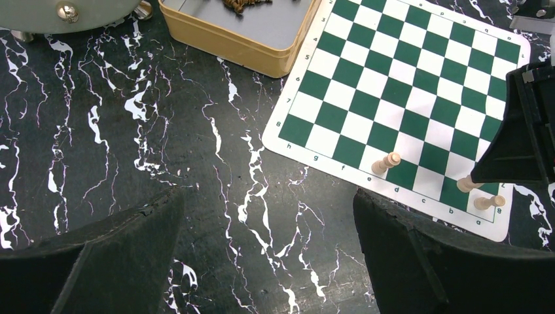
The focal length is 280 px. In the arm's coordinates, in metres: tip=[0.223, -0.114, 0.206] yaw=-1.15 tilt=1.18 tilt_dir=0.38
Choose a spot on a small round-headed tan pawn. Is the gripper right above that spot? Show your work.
Small round-headed tan pawn: at (390, 161)
Going straight down, the gripper lands at: (254, 223)
Error right in the image ≈ 0.152 m
Error up in the image ≈ 0.066 m
Image right, in the arm's axes = (cos(yaw), sin(yaw)) = (cos(-1.15), sin(-1.15)) = (0.408, -0.913)
Image up, in the arm's axes = (-sin(yaw), cos(yaw)) = (0.913, 0.408)
Move = error right × image right + error up × image up = 0.152 × (0.408, -0.913) + 0.066 × (0.913, 0.408) = (0.122, -0.112) m
Goal = tip + move = (0.223, -0.114) + (0.122, -0.112) = (0.345, -0.226) m
Length of the move = √(0.122² + (-0.112)²) = 0.166 m
Lined up (within 0.02 m)? 0.166 ≥ 0.02, so no
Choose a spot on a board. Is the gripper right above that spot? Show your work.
Board: at (396, 88)
Going straight down, the gripper lands at: (254, 223)
Error right in the image ≈ 0.198 m
Error up in the image ≈ 0.188 m
Image right, in the arm's axes = (cos(yaw), sin(yaw)) = (cos(-1.15), sin(-1.15)) = (0.408, -0.913)
Image up, in the arm's axes = (-sin(yaw), cos(yaw)) = (0.913, 0.408)
Move = error right × image right + error up × image up = 0.198 × (0.408, -0.913) + 0.188 × (0.913, 0.408) = (0.252, -0.104) m
Goal = tip + move = (0.223, -0.114) + (0.252, -0.104) = (0.475, -0.218) m
Length of the move = √(0.252² + (-0.104)²) = 0.273 m
Lined up (within 0.02 m)? 0.273 ≥ 0.02, so no
